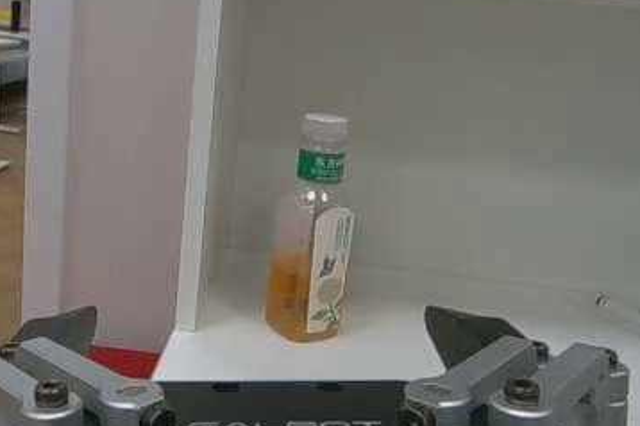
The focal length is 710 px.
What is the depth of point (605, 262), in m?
0.815
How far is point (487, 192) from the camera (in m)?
0.817
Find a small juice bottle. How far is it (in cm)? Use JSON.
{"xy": [313, 219], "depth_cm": 61.3}
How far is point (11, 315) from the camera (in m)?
2.246
